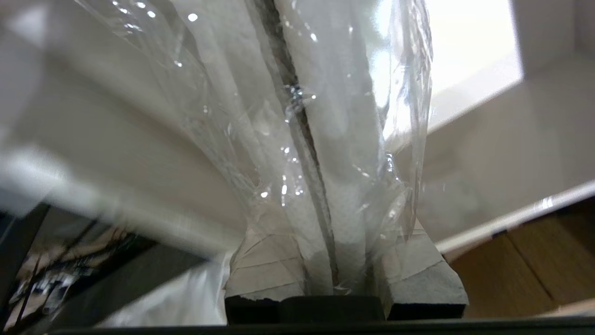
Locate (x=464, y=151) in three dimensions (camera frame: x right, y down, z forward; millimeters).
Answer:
(206, -21, 375)

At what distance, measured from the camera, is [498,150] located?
0.348 m

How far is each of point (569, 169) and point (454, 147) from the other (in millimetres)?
117

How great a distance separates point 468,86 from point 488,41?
57 millimetres

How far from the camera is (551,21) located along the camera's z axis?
1.048 feet

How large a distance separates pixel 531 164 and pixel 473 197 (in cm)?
6.6

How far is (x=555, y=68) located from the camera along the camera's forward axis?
1.173 ft

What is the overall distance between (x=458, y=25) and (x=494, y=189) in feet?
0.591

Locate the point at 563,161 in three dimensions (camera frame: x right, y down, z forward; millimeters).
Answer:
(266, -7, 301)

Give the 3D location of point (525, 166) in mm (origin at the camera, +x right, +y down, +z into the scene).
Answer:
(243, -2, 321)

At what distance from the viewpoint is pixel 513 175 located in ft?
1.062

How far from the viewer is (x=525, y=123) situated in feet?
1.132

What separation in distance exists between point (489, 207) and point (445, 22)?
0.202m

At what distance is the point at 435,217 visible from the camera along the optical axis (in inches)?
13.99

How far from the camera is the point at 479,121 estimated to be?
15.10 inches

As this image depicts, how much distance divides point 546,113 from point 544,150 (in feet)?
0.165

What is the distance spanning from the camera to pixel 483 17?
0.311 m

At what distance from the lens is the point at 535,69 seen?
36.2 cm
